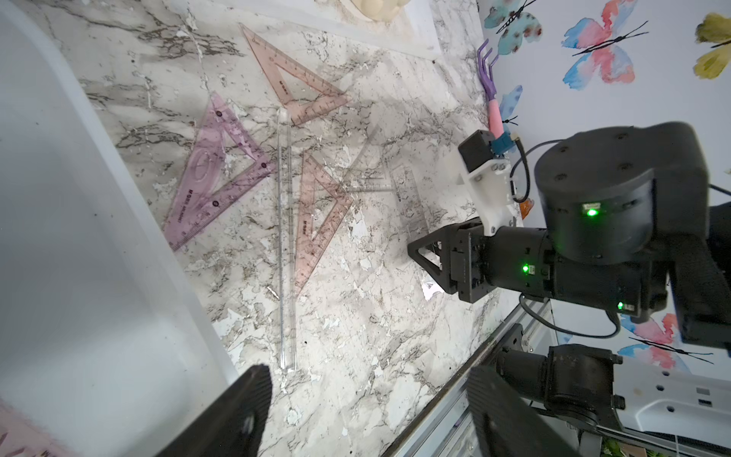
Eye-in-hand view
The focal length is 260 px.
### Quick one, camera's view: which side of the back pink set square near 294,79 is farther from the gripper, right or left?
left

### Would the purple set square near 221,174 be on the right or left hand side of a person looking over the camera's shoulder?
left

